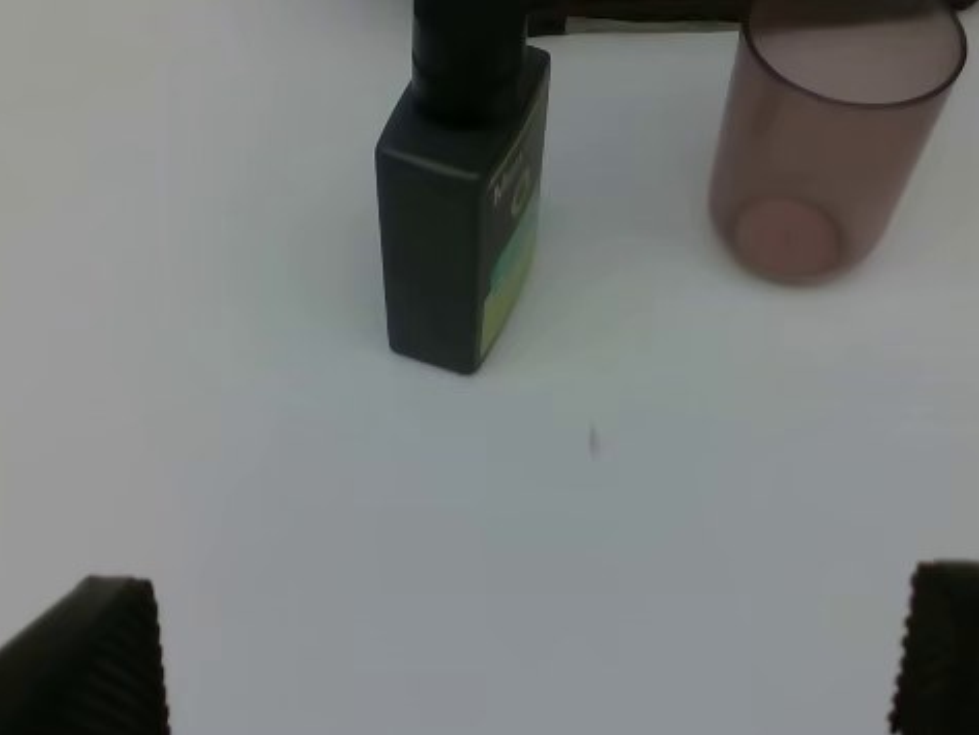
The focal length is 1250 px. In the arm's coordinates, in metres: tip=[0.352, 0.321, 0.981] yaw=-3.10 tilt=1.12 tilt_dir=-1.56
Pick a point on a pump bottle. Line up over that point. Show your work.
Pump bottle: at (460, 203)
Spot straight below the gripper: below the picture
Error right in the picture ≈ -0.004 m
Error up in the picture ≈ 0.189 m
Picture right, in the arm's axes = (cos(yaw), sin(yaw)) = (cos(-3.10), sin(-3.10)) = (-0.999, -0.042)
Picture up, in the arm's axes = (-sin(yaw), cos(yaw)) = (0.042, -0.999)
Move = error right · picture right + error up · picture up = -0.004 · (-0.999, -0.042) + 0.189 · (0.042, -0.999) = (0.012, -0.189) m
Goal = tip + move = (0.352, 0.321) + (0.012, -0.189) = (0.364, 0.132) m
Length of the move = √(0.012² + (-0.189)²) = 0.189 m
Lined up before moving (within 0.02 m)? 0.189 ≥ 0.02, so no
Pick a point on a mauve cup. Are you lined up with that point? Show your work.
Mauve cup: at (831, 121)
Spot straight below the gripper: below the picture
Error right in the picture ≈ 0.106 m
Error up in the picture ≈ 0.229 m
Picture right, in the arm's axes = (cos(yaw), sin(yaw)) = (cos(-3.10), sin(-3.10)) = (-0.999, -0.042)
Picture up, in the arm's axes = (-sin(yaw), cos(yaw)) = (0.042, -0.999)
Move = error right · picture right + error up · picture up = 0.106 · (-0.999, -0.042) + 0.229 · (0.042, -0.999) = (-0.096, -0.233) m
Goal = tip + move = (0.352, 0.321) + (-0.096, -0.233) = (0.256, 0.088) m
Length of the move = √((-0.096)² + (-0.233)²) = 0.252 m
Lined up (within 0.02 m)? 0.252 ≥ 0.02, so no
